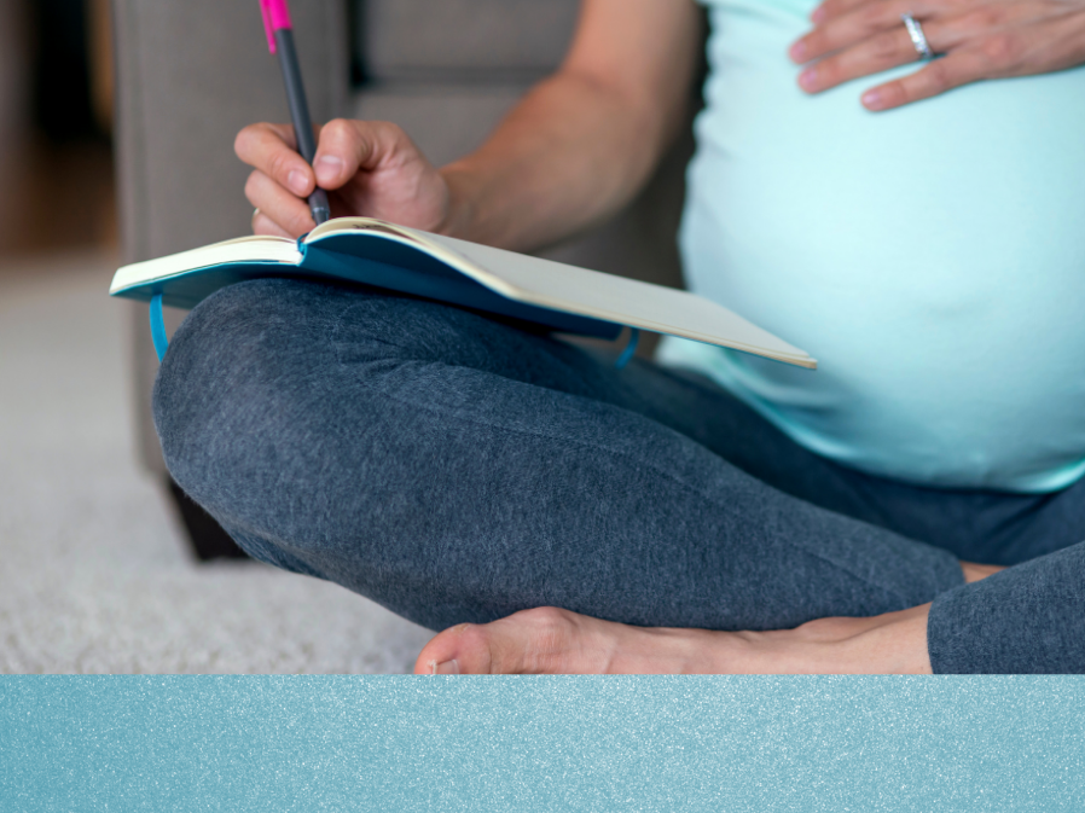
Measured from the camera, the pen at 292,87 is 93.5 cm away.
Taking its longest dimension, the open notebook measures about 33.2 cm.
The z-distance from the camera to the open notebook is 90.8 cm.
